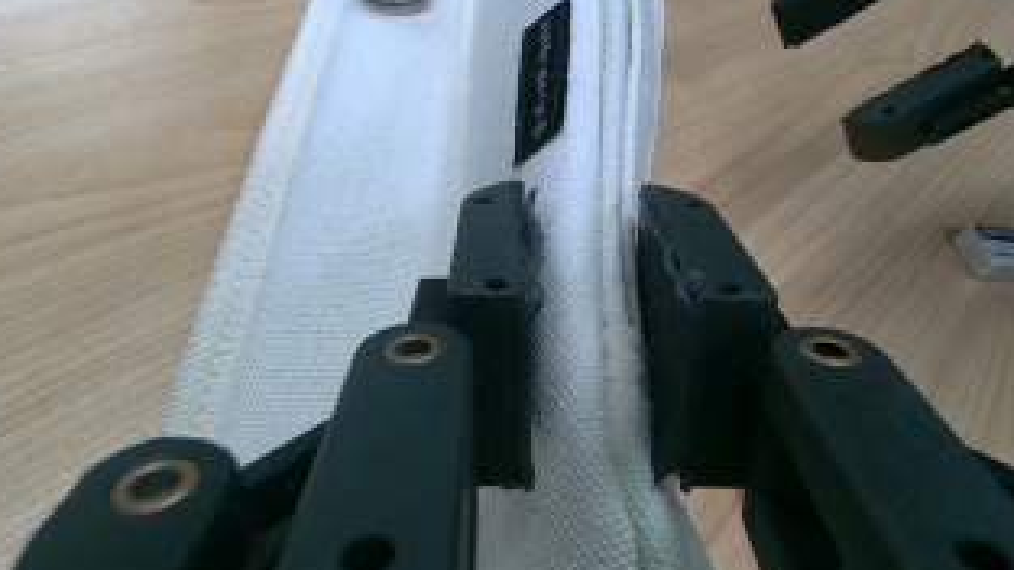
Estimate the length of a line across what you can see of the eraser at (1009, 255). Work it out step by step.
Real size ~ 2.1 cm
Edge pixels: (1009, 228), (1009, 280)
Apparent size = 280 - 228 = 52 px
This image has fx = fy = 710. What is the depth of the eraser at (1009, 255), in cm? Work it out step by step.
Depth = focal length * real size / apparent size = 710 * 2.1 / 52 = 28.7 cm
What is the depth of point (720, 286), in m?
0.082
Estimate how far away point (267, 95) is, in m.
0.223
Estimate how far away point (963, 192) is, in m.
0.306
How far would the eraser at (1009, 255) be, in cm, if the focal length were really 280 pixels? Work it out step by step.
Depth = focal length * real size / apparent size = 280 * 2.1 / 52 = 11.3 cm
